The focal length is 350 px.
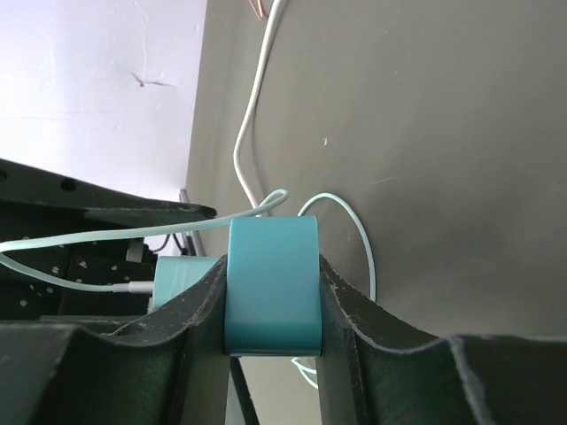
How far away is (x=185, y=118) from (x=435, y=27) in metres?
0.756

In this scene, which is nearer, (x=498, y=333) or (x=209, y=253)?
(x=498, y=333)

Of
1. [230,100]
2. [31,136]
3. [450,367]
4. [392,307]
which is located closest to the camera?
[450,367]

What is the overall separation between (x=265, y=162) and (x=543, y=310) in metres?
0.291

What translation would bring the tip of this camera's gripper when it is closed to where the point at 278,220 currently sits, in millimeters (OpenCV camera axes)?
(2, -18, -22)

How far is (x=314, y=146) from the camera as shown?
279 millimetres

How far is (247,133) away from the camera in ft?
1.420

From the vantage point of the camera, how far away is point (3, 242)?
0.180 meters

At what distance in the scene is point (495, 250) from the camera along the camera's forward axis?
14.0cm

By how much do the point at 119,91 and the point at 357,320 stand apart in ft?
2.755

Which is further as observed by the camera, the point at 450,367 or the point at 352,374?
the point at 352,374

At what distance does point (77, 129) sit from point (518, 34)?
33.79 inches

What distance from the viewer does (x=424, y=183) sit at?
0.574 ft

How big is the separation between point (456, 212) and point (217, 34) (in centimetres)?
57.4

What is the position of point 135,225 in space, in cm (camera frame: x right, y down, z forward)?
(-8.2, 0.5, 19.2)

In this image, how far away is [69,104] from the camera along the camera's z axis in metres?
0.746

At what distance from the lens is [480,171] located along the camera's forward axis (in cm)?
14.7

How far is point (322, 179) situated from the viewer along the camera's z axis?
267 mm

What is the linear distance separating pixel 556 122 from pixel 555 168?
0.016 meters

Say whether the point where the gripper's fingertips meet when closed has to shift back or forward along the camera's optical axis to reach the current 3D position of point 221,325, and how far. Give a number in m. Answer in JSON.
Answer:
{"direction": "back", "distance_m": 0.044}

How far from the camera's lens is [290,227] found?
0.125 meters

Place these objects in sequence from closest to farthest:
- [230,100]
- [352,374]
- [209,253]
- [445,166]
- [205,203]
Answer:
[352,374]
[445,166]
[230,100]
[209,253]
[205,203]

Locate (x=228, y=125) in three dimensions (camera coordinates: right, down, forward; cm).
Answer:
(-8.2, -13.4, 51.6)

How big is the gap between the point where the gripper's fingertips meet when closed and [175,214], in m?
0.064

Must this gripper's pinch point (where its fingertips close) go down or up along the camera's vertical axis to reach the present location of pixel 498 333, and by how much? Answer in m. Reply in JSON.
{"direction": "down", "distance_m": 0.027}

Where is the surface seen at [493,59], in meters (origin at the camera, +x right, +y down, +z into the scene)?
(0.087, -0.065, 0.143)

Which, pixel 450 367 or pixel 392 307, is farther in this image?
pixel 392 307
